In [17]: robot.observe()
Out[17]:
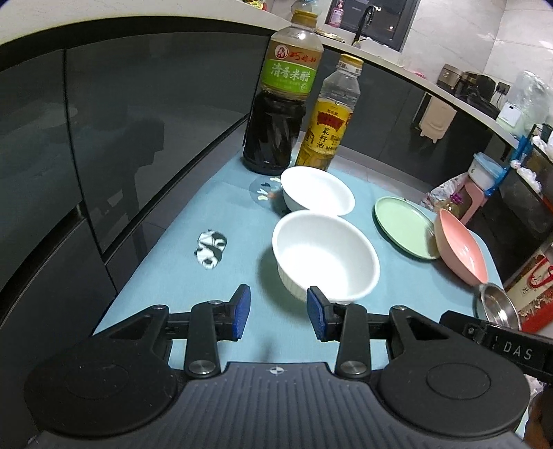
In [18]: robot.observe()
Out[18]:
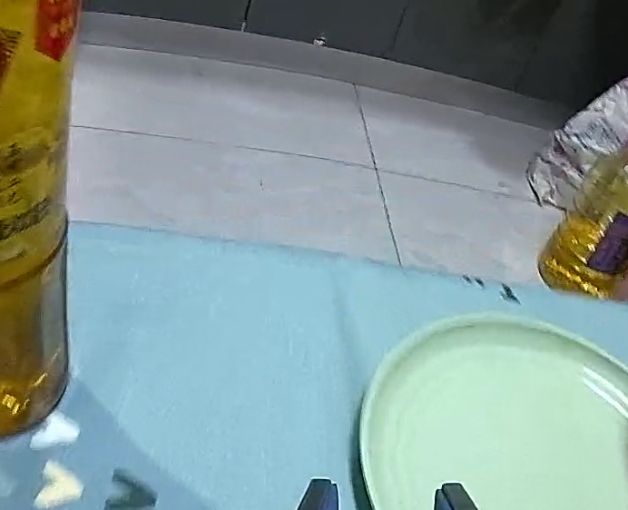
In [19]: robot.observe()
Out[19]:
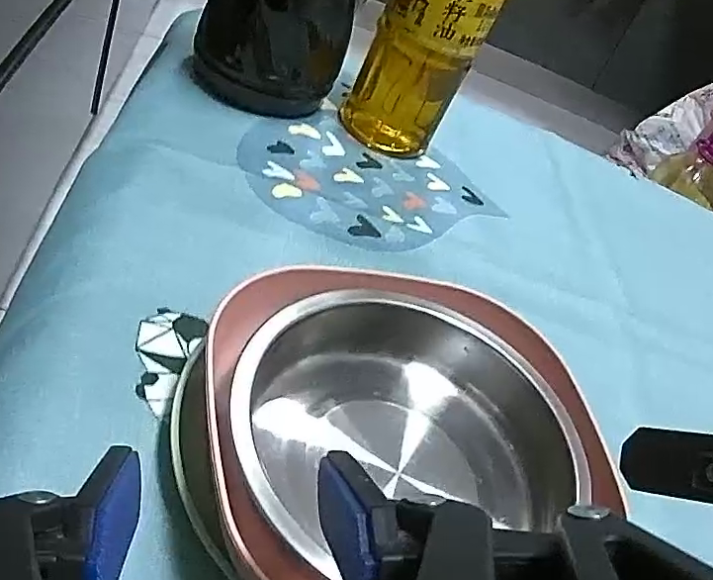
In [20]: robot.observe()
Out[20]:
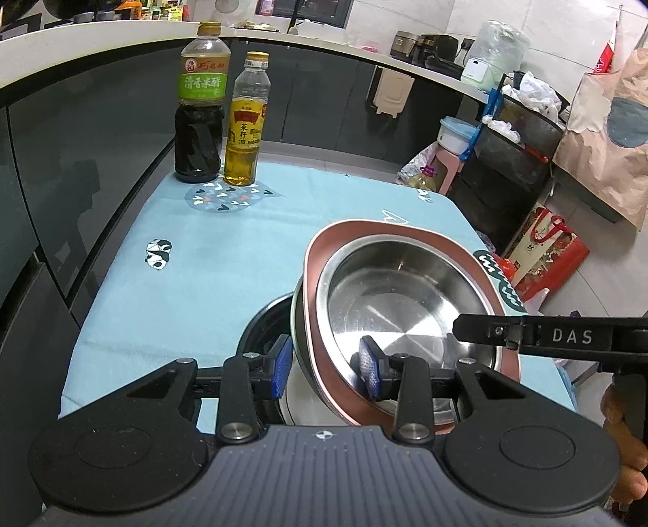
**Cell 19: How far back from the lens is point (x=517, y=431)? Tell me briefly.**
24.1 centimetres from the camera.

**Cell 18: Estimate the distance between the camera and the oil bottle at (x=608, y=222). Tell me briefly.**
Roughly 110.5 centimetres from the viewpoint.

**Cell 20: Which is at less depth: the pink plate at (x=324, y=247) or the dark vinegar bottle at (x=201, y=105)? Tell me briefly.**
The pink plate is nearer the lens.

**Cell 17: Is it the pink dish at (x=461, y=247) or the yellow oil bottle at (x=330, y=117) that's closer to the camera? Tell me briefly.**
The yellow oil bottle is closer to the camera.

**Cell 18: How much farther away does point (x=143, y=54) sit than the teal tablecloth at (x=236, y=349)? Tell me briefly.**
125.8 centimetres.

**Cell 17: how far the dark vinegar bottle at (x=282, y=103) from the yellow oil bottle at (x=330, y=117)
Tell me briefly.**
It's about 7.0 centimetres.

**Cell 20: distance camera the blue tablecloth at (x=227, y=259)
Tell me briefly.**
Maybe 34.8 centimetres.

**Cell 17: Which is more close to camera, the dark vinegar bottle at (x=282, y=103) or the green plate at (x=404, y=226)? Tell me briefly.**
The dark vinegar bottle sits closer.

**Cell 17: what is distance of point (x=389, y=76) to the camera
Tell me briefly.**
128.4 centimetres or so.

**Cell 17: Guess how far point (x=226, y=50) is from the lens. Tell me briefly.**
Point (x=226, y=50) sits about 46.4 centimetres away.

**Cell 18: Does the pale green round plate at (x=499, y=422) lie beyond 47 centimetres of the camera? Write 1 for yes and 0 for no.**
0

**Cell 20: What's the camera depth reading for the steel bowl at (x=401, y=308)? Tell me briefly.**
Estimated at 19.9 centimetres.

